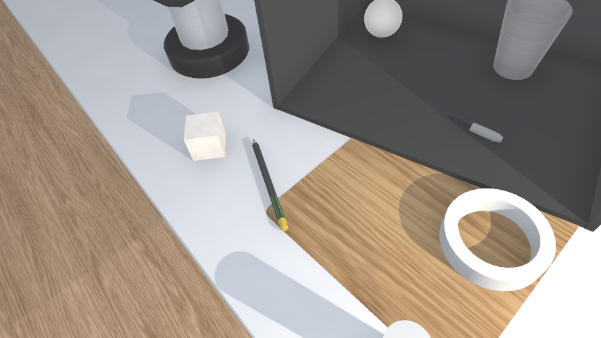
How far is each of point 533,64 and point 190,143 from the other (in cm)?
45.2

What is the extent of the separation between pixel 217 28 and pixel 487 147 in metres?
0.402

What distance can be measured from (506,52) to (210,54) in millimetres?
406

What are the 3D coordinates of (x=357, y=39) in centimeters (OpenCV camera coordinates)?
(9.0, -20.2, 62.5)

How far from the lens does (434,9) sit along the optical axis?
2.046 feet

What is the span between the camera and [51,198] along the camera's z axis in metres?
1.486

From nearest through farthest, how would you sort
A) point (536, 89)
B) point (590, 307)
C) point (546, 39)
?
point (590, 307), point (546, 39), point (536, 89)

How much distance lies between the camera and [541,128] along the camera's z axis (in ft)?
1.608

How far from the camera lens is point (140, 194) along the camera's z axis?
1.466m

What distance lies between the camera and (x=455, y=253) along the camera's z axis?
1.260 ft

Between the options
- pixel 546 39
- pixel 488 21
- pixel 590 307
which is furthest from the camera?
pixel 488 21

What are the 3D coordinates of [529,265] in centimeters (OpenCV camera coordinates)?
(21.3, 9.0, 37.2)

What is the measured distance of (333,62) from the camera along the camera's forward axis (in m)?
0.597

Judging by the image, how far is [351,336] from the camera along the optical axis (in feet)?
1.211

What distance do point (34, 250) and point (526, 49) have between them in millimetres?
1525

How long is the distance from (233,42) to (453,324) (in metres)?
0.473

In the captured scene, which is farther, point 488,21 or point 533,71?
point 488,21

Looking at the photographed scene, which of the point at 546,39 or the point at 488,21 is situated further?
the point at 488,21

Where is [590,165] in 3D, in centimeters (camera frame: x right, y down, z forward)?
(32.8, -0.4, 45.3)

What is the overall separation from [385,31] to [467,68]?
0.130 m

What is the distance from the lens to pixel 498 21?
0.585m

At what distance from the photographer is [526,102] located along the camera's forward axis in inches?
20.38
